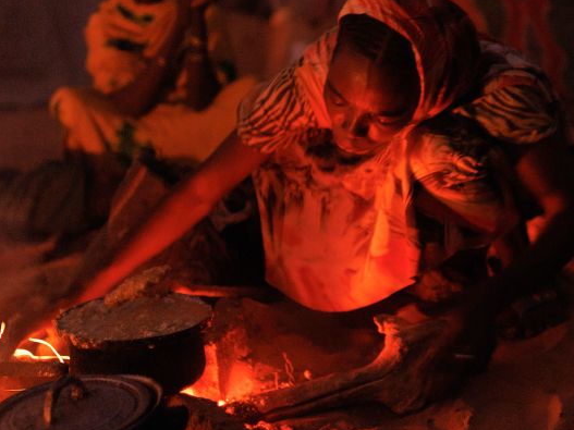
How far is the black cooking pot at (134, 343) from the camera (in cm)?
198.8
